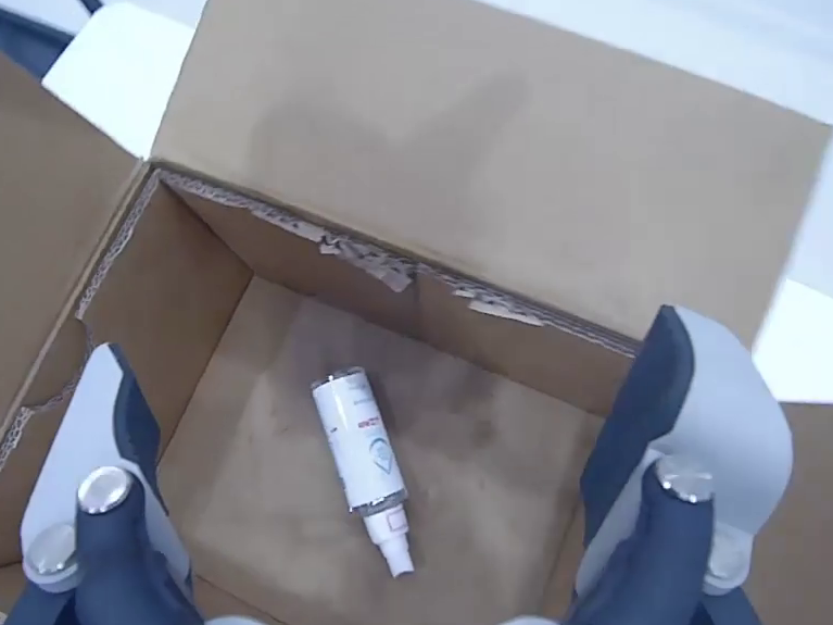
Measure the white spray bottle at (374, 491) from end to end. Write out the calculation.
Real size ≈ 13.5 cm
Opposite edges: (336, 372), (401, 574)
Apparent size = √((401 - 336)² + (574 - 372)²) = 212 px
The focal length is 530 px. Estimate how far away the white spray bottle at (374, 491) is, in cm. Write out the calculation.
Depth = focal length · real size / apparent size = 530 · 13.5 / 212 = 33.8 cm
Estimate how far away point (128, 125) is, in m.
0.478
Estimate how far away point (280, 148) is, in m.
0.261
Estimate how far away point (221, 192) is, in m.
0.271
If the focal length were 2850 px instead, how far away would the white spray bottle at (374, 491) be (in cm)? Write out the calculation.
Depth = focal length · real size / apparent size = 2850 · 13.5 / 212 = 181.5 cm
